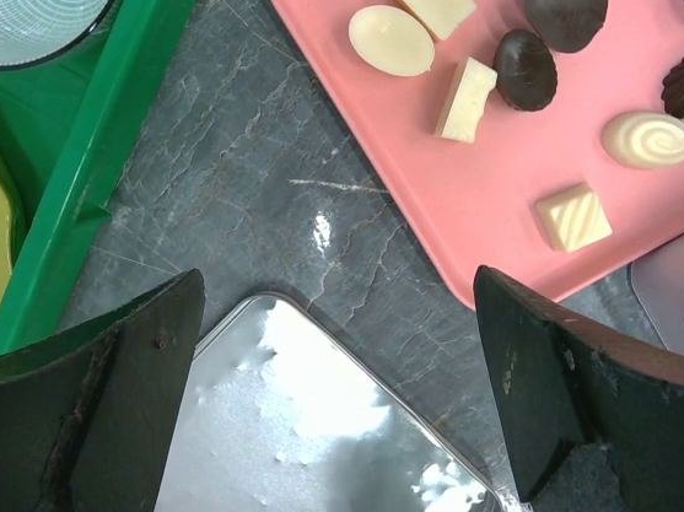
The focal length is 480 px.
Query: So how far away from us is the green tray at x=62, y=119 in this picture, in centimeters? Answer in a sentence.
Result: The green tray at x=62, y=119 sits 24.4 centimeters from the camera.
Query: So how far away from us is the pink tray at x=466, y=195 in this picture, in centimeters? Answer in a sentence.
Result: The pink tray at x=466, y=195 sits 23.6 centimeters from the camera.
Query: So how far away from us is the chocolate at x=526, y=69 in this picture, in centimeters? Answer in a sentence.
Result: The chocolate at x=526, y=69 sits 20.9 centimeters from the camera.
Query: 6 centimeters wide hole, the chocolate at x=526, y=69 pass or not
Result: Yes
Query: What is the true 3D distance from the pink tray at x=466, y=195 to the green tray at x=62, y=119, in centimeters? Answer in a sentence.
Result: The distance of the pink tray at x=466, y=195 from the green tray at x=62, y=119 is about 20.8 centimeters.
